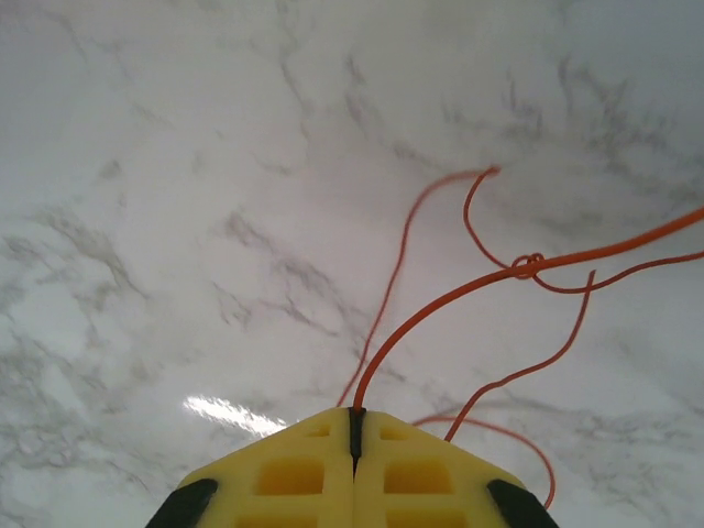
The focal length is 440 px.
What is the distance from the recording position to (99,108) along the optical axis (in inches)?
9.93

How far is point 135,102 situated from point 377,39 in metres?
0.142

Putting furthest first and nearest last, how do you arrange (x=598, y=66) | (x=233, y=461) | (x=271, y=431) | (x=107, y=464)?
(x=107, y=464), (x=271, y=431), (x=598, y=66), (x=233, y=461)

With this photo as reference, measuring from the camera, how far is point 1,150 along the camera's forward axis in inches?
10.54

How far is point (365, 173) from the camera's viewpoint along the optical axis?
218mm

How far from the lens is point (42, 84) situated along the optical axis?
261 mm

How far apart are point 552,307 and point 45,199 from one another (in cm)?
29.1

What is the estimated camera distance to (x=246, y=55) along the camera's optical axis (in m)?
0.232

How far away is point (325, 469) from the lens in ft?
0.224

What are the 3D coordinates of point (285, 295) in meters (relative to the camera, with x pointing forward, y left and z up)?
(0.228, 0.035, -0.015)

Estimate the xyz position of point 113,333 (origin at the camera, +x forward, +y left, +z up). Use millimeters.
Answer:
(251, 139, -39)

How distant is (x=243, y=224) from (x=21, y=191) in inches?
5.94

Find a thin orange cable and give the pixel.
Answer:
[440, 303]

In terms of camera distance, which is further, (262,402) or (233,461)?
(262,402)

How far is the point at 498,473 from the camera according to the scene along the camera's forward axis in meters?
0.066

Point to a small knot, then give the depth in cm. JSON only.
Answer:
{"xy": [528, 264], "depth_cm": 20.1}

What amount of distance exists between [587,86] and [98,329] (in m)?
0.288

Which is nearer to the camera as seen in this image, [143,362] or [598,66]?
[598,66]

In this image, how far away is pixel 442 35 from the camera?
0.688 feet
